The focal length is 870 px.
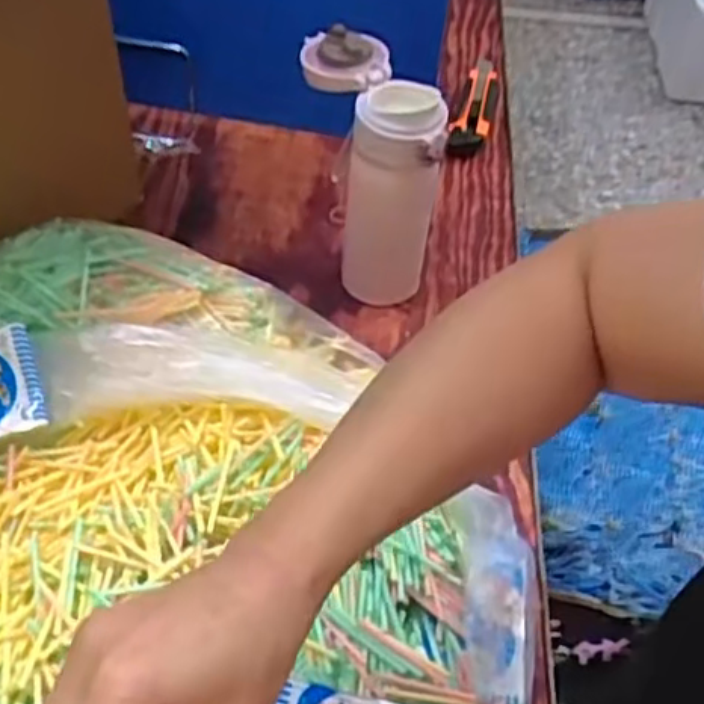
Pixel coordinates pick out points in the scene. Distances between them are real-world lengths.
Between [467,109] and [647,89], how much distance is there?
1.399m

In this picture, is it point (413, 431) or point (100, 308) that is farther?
point (100, 308)

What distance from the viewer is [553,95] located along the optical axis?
2.101 meters

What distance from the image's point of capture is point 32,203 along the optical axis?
726 millimetres

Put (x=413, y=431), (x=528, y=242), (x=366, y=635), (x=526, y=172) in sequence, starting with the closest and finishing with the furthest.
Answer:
(x=413, y=431), (x=366, y=635), (x=528, y=242), (x=526, y=172)

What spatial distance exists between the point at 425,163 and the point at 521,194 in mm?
1296

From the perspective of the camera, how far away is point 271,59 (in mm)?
956

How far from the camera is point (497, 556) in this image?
554 mm

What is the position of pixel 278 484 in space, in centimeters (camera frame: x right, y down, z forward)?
(-4.4, 8.0, 52.0)

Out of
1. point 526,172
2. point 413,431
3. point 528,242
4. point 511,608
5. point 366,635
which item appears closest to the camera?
point 413,431

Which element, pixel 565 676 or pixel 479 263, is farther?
pixel 479 263

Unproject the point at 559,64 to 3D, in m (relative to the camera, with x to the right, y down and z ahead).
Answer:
(0.506, -0.702, 2.184)

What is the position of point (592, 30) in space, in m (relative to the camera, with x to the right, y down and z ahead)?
(0.609, -0.812, 2.273)

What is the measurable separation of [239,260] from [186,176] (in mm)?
115

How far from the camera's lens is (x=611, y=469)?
0.815 metres

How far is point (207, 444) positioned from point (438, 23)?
23.92 inches

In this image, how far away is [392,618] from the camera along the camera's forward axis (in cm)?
50.5

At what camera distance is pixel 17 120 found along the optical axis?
26.04 inches

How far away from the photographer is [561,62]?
2.188m

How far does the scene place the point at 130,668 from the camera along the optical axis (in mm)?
284

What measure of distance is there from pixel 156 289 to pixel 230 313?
0.175 ft

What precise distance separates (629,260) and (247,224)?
1.611 feet

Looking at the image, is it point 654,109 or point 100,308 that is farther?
point 654,109
